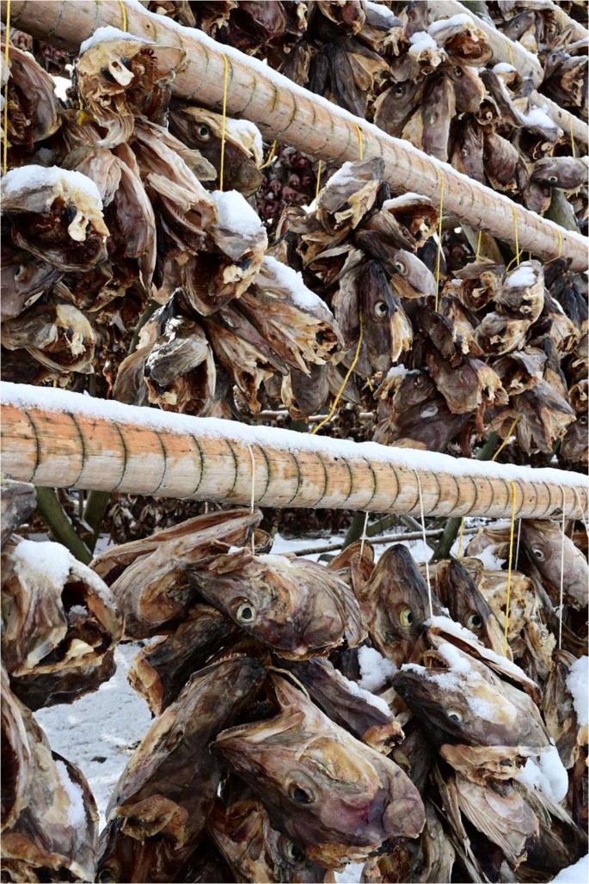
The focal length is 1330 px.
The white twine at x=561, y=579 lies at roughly 6.3 ft from the camera.
